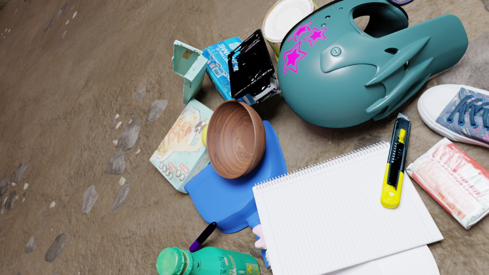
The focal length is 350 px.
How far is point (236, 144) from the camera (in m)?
0.634
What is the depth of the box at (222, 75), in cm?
80.4
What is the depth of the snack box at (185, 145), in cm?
84.2
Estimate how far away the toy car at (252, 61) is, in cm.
68.8
